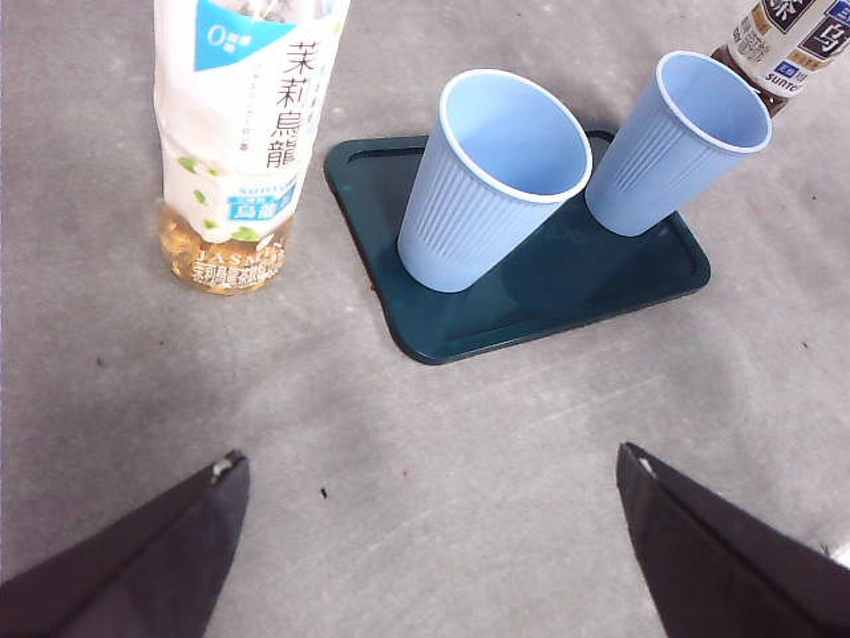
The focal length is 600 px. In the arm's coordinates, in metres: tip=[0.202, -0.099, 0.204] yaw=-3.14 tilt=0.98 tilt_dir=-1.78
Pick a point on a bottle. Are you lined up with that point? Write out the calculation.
Bottle: at (784, 40)
Spot straight below the gripper: (316, 606)
Error right in the image ≈ 0.255 m
Error up in the image ≈ 0.335 m
Image right, in the arm's axes = (cos(yaw), sin(yaw)) = (cos(-3.14), sin(-3.14)) = (-1.000, -0.002)
Image up, in the arm's axes = (-sin(yaw), cos(yaw)) = (0.002, -1.000)
Move = error right × image right + error up × image up = 0.255 × (-1.000, -0.002) + 0.335 × (0.002, -1.000) = (-0.254, -0.336) m
Goal = tip + move = (0.202, -0.099) + (-0.254, -0.336) = (-0.052, -0.435) m
Length of the move = √((-0.254)² + (-0.336)²) = 0.421 m
Lined up (within 0.02 m)? 0.421 ≥ 0.02, so no
